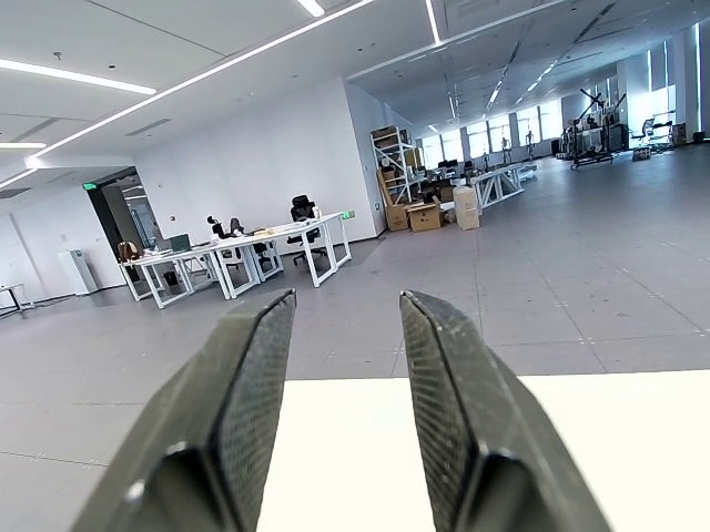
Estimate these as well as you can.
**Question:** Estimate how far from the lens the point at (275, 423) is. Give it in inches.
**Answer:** Approx. 3.1 in.

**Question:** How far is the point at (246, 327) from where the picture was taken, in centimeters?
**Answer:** Approx. 6.9 cm.

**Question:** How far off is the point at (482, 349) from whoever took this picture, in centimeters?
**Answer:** Approx. 6.6 cm.

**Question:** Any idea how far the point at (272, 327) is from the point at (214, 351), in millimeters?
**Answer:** Approx. 14 mm.

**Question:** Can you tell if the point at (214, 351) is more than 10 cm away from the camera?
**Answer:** No.

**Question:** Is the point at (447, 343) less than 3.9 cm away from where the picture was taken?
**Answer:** No.

